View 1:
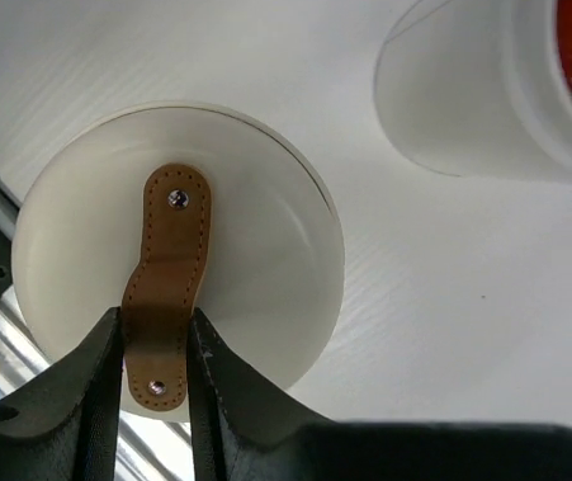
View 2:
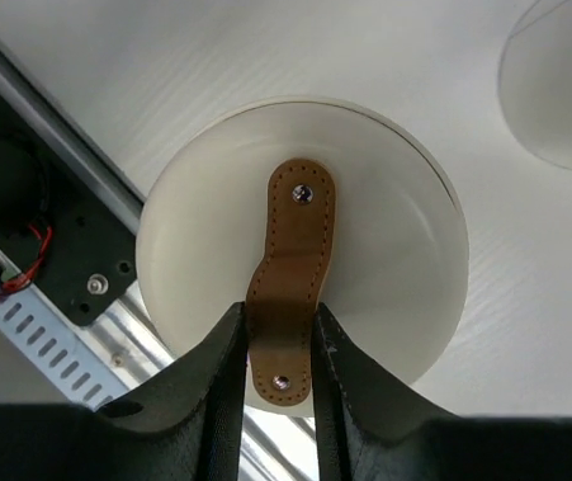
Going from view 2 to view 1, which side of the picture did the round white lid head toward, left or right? left
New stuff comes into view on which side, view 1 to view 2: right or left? left
